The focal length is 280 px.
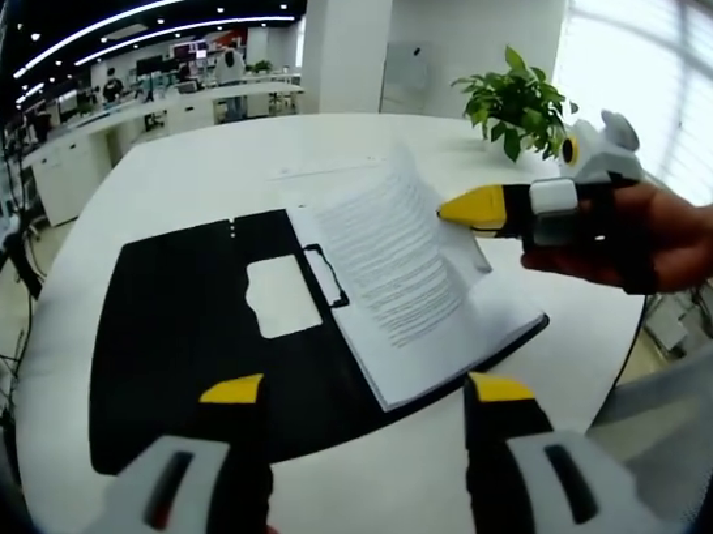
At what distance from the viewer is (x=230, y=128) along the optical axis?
790 millimetres

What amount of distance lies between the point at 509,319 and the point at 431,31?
3354 mm

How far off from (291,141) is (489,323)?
25.53 inches

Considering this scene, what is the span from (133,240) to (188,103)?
2.031 metres

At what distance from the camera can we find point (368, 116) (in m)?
0.998

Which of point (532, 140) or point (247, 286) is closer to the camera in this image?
point (247, 286)

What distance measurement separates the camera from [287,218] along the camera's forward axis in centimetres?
37.6

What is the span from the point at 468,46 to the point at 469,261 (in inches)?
117.25

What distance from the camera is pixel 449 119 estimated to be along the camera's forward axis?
1.236m

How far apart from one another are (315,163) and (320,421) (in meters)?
0.495

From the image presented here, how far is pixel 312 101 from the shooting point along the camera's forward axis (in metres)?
2.522

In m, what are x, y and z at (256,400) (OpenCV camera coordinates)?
(-0.036, 0.047, 0.085)

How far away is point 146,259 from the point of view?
0.953ft

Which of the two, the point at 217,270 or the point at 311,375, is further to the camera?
the point at 217,270

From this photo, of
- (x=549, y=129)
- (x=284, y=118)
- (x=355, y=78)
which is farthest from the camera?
(x=355, y=78)

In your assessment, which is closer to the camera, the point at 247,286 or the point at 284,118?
the point at 247,286

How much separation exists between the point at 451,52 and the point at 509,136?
243.2 cm

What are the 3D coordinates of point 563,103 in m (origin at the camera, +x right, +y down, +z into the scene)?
(0.635, -0.495, 0.553)

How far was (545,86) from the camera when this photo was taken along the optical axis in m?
0.567

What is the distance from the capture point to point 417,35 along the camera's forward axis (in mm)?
2333

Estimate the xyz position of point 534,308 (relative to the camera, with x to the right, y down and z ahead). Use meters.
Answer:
(0.203, 0.050, 0.266)

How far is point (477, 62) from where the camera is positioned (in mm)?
1940

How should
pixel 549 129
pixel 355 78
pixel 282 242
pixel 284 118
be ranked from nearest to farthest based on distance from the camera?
pixel 282 242
pixel 549 129
pixel 284 118
pixel 355 78
